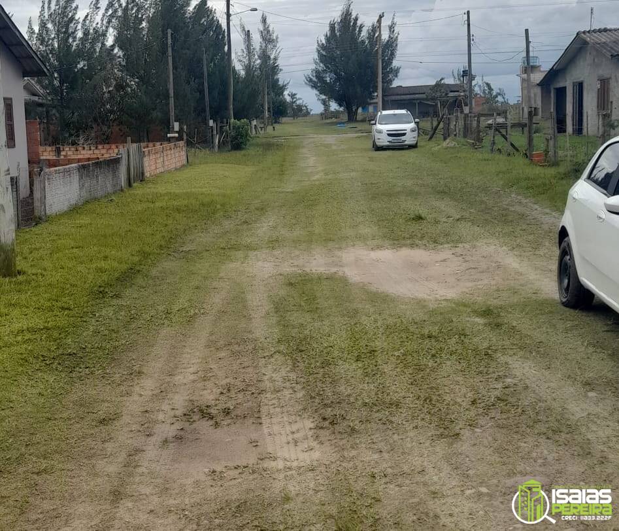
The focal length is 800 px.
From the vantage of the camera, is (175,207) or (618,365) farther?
(175,207)

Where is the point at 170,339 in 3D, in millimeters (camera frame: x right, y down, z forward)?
(-1172, 622, 6805)

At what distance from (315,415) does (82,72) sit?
115ft

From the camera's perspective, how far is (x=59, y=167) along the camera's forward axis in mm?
15094

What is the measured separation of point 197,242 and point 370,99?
6003 cm

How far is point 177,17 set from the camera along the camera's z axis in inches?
1556

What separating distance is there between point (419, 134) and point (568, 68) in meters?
9.95

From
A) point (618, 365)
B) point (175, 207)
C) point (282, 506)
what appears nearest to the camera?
point (282, 506)

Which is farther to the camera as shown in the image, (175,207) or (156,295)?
(175,207)

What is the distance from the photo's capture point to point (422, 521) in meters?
3.65

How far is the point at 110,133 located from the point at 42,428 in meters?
34.3

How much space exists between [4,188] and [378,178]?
1197 cm

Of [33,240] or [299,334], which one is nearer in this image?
[299,334]

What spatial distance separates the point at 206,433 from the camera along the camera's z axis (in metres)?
4.78

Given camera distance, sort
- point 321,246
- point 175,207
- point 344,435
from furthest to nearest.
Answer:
1. point 175,207
2. point 321,246
3. point 344,435

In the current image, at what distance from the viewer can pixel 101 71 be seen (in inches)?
1469

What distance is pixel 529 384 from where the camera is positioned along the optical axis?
5289mm

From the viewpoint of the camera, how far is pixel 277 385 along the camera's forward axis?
5512 millimetres

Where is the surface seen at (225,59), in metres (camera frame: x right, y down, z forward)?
(-4.46, -10.95, 42.84)

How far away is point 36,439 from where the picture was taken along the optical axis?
4.76 m

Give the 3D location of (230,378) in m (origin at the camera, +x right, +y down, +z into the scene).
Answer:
(-0.56, 0.80, 5.73)

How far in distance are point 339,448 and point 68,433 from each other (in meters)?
1.66

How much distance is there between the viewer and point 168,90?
120 feet
